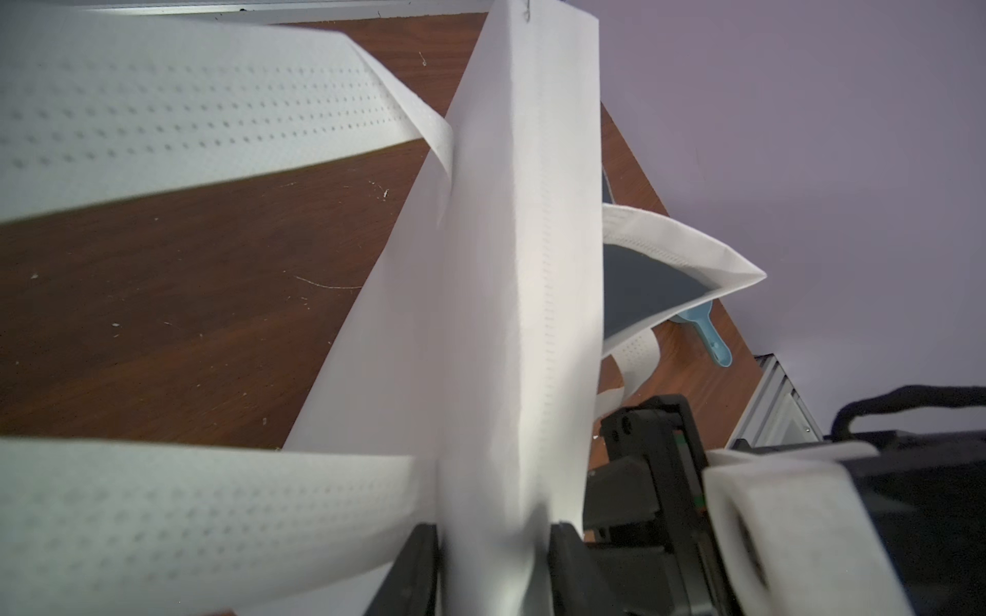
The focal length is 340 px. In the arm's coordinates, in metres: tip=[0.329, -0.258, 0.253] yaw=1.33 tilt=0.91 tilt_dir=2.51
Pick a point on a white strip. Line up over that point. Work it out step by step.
White strip: at (141, 106)
Going straight down, the gripper lands at: (493, 528)
Offset right in the picture: about -0.085 m
Offset up in the picture: about 0.073 m
Picture right, in the arm's axes = (cos(yaw), sin(yaw)) = (cos(1.33), sin(1.33)) = (0.238, 0.971)
Picture up, in the arm's axes = (-sin(yaw), cos(yaw)) = (-0.971, 0.238)
Move = offset right * picture right + offset up * picture up = -0.085 * (0.238, 0.971) + 0.073 * (-0.971, 0.238) = (-0.091, -0.065) m
Target = tip + move = (0.329, -0.258) + (-0.091, -0.065) = (0.238, -0.323) m
Distance to move = sqrt((-0.091)^2 + (-0.065)^2) = 0.112 m
Already lined up (within 0.02 m)? 0.112 >= 0.02, so no
